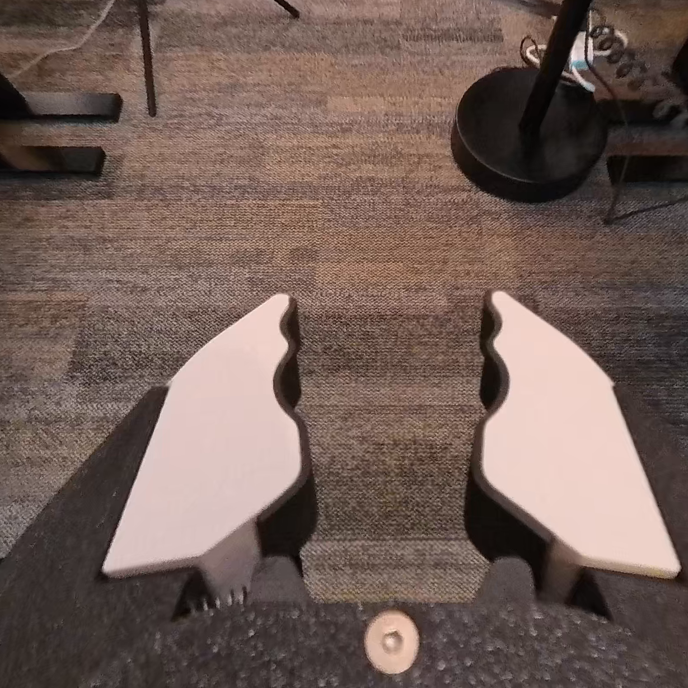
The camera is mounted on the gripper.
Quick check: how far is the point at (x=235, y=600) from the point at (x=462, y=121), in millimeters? I get 1181 millimeters.
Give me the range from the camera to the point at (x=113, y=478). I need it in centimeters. The point at (x=113, y=478) sits about 7.8 centimeters away.
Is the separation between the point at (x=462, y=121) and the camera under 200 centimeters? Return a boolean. True
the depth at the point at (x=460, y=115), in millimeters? Somewhere near 1057 millimeters.
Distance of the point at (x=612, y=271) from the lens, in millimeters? 973 millimeters.
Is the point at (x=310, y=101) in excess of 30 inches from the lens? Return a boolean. True
